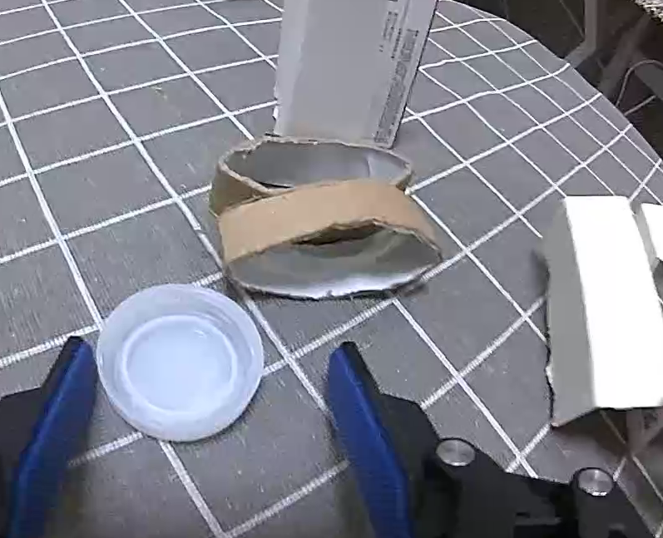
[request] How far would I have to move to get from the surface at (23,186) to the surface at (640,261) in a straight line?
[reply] roughly 20.4 cm
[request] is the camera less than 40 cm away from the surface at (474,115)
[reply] yes
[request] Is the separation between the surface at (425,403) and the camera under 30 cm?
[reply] yes
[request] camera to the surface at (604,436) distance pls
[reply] roughly 15.1 cm
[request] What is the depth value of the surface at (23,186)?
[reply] roughly 14.3 cm
